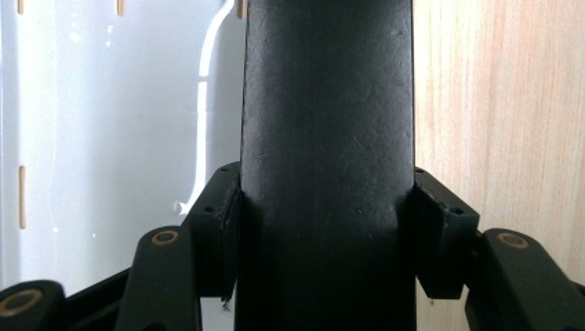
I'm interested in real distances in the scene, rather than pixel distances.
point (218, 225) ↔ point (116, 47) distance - 13.9 cm
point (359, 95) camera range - 8.5 cm
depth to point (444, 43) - 15.0 cm
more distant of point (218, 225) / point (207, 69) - Point (207, 69)
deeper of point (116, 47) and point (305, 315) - Point (116, 47)
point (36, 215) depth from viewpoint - 16.7 cm
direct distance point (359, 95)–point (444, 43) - 9.7 cm
